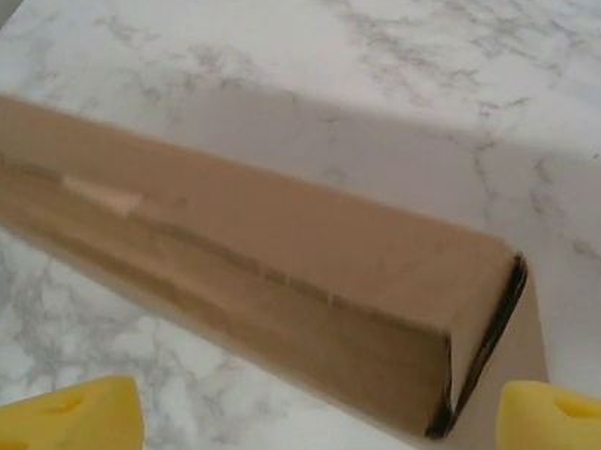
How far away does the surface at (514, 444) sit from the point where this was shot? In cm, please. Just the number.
8.7

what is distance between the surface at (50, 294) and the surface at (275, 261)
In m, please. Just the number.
0.343

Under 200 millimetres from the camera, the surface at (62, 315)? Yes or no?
No.

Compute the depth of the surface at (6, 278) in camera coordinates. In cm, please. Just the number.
45.9

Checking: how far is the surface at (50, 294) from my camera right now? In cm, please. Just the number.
43.3

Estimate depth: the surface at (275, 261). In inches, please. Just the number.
5.6

